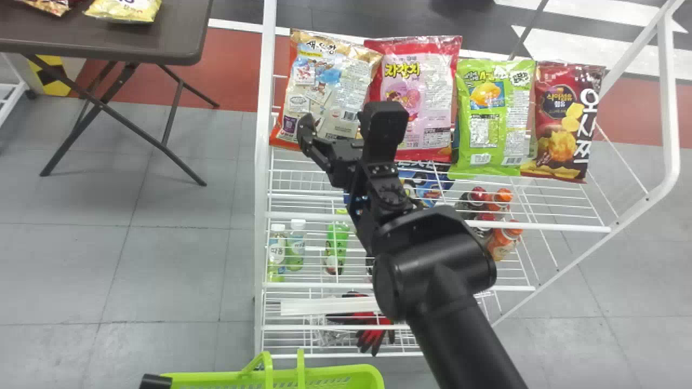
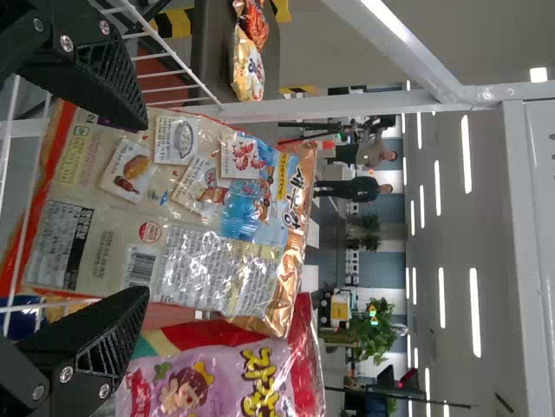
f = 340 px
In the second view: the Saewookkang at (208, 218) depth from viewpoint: 25.5 cm
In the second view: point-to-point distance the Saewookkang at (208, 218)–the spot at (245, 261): 4.4 cm
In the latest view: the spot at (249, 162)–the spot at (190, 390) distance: 17.0 cm
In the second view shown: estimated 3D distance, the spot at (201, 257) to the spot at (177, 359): 7.6 cm
